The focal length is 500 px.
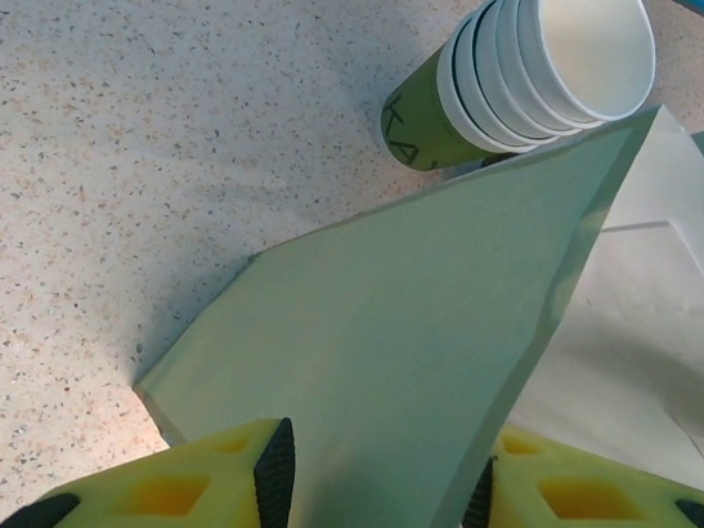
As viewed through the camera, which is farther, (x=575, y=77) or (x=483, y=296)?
(x=575, y=77)

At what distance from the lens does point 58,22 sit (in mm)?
289

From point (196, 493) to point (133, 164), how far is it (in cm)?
27.2

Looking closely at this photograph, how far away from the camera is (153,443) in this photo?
0.294 meters

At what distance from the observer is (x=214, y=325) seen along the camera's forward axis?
10.50 inches

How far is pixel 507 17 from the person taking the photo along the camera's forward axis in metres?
0.239

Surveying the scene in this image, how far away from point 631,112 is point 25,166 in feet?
1.057

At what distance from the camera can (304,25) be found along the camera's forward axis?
36.0 centimetres

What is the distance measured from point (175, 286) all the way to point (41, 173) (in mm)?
95

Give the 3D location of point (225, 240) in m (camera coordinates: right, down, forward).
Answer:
(-0.080, -0.015, 0.323)

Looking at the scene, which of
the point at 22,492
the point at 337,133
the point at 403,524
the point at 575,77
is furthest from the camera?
the point at 337,133

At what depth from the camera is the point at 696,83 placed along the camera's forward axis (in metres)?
0.596

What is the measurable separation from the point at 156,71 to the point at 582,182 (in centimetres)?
28.5

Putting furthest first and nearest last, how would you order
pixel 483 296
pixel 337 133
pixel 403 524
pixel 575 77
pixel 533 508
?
pixel 337 133 > pixel 575 77 > pixel 483 296 > pixel 403 524 > pixel 533 508

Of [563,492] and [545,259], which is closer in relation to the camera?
[563,492]

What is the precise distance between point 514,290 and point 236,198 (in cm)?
25.7

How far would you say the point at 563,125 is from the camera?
0.820ft

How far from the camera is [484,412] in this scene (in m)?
0.085

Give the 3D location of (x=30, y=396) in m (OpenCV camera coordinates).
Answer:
(-0.171, 0.070, 0.270)

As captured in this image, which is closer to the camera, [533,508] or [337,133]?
[533,508]

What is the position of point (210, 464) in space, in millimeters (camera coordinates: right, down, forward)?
(-20, 28, 72)

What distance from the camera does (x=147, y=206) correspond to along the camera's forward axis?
303 millimetres

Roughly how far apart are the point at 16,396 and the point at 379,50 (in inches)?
13.00
